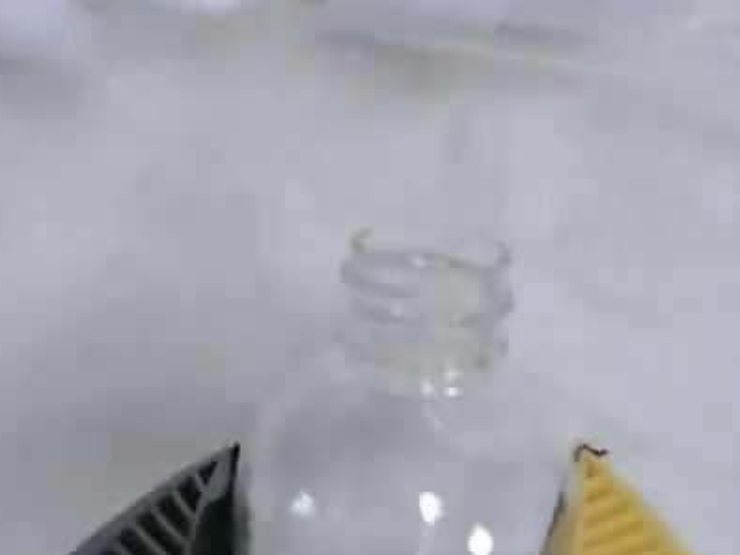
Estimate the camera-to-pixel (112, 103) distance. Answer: It's 0.120 meters away.
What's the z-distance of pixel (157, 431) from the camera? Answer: Its depth is about 0.143 meters.
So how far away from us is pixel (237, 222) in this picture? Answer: 0.129 meters or so.
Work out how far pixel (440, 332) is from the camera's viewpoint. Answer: Depth: 0.135 meters.
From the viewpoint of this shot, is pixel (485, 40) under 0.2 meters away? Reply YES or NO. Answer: YES.
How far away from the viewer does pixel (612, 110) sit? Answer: Somewhere near 0.131 meters.
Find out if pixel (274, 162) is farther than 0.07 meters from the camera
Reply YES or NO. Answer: YES.
